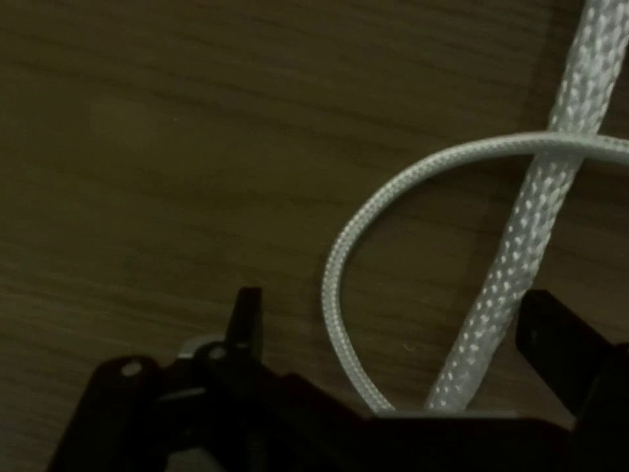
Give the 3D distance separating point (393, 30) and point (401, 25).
0.1 in

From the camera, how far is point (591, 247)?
6.5 in

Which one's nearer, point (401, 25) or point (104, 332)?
point (401, 25)

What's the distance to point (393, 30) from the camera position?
5.7 in

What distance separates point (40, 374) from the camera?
7.1 in

